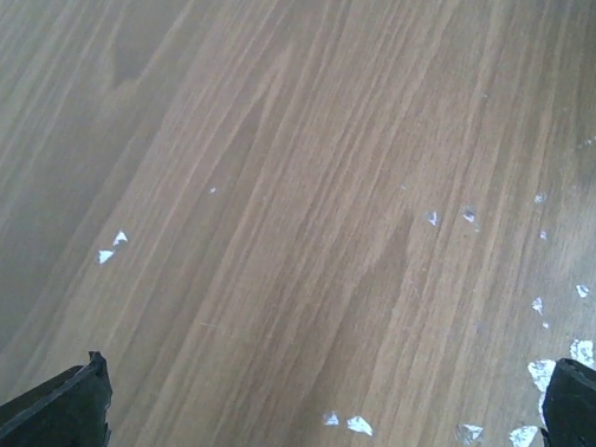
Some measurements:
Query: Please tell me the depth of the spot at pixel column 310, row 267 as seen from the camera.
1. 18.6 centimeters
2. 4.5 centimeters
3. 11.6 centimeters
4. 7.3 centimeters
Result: 1
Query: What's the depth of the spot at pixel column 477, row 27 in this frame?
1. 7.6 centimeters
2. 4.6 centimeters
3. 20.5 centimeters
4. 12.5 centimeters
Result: 3
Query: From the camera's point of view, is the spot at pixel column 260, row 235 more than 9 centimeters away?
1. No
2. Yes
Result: 2
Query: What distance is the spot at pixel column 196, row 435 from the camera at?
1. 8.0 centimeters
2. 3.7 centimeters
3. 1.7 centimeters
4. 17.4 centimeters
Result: 4
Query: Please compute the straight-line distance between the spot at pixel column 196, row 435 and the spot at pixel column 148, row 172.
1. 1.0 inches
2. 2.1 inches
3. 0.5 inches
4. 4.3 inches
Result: 4
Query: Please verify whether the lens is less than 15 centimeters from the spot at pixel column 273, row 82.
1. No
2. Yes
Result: 1
